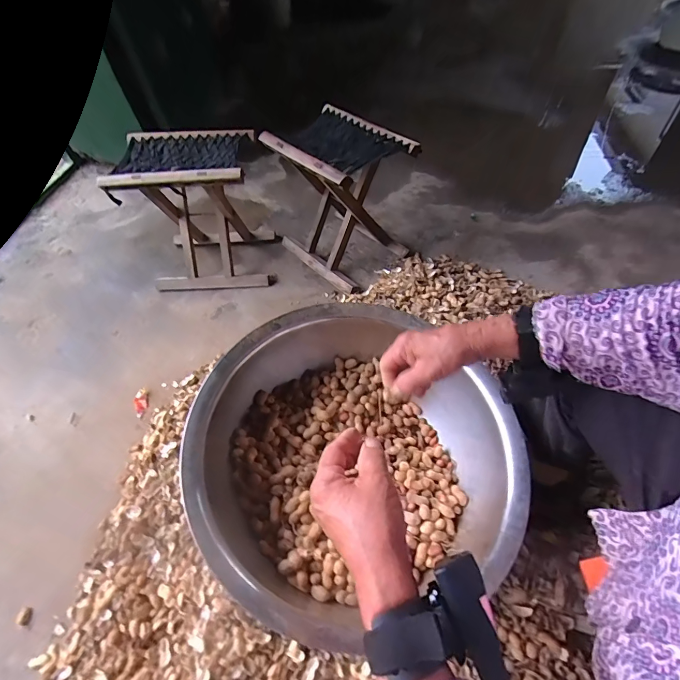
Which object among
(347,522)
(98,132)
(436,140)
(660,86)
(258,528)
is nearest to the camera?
(347,522)

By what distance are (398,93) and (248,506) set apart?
4.679ft

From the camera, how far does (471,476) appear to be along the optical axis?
0.60m

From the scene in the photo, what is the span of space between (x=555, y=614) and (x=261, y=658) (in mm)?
438

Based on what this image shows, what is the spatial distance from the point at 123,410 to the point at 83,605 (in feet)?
1.19

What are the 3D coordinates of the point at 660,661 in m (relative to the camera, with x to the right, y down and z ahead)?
(0.203, 0.203, 0.242)

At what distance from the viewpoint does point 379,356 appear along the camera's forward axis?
70.8 centimetres

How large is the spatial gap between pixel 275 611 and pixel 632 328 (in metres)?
0.45

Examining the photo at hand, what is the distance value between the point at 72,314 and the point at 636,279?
145.5cm

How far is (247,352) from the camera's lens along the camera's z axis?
59.2 cm

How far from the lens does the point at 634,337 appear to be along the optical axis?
333 mm

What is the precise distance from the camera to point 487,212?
112.5cm

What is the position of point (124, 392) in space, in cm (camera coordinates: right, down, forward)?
(-49.5, 12.0, 87.8)

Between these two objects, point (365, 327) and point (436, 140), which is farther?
point (436, 140)

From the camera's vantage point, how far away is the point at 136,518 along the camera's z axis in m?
0.66

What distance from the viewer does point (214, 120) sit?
157.3 centimetres

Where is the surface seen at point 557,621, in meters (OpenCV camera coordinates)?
(0.321, 0.416, 0.565)

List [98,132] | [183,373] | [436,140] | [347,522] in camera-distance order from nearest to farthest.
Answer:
[347,522]
[183,373]
[98,132]
[436,140]

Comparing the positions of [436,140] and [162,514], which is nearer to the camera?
[162,514]

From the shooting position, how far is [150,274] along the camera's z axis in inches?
44.02

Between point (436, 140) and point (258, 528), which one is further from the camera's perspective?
point (436, 140)

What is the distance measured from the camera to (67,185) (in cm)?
135.6

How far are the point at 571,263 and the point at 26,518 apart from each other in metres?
1.33
